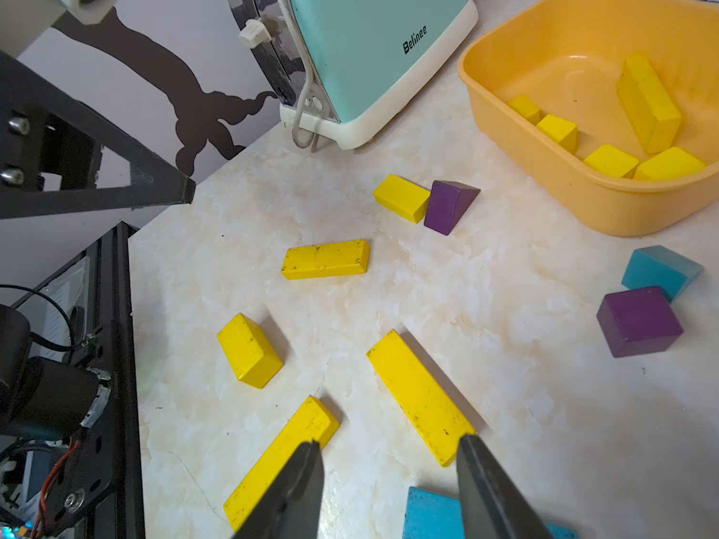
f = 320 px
After turning this image 90 degrees to the left, is the yellow cube at (675, 163) in the top or bottom half? Return JSON.
=> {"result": "top"}
If the picture were reflected across its vertical centre line, is the small block at (313, 423) then to the left or right of the small cube at (640, 326)? Return JSON.
=> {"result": "right"}
Suppose someone exchanges the positions of the yellow cube at (675, 163) and the small block at (313, 423); where would the yellow cube at (675, 163) sit relative to the small block at (313, 423) in the photo, left or right? Return JSON.
=> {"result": "left"}
Suppose the wrist-camera picture is spun 180 degrees. Of the small block at (313, 423) or the yellow cube at (675, 163), which ends up closer to the image's bottom? Return JSON.
=> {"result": "the yellow cube"}
Should the camera swing right or left to bring the small cube at (640, 326) toward the centre of the view? Return JSON.
=> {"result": "right"}
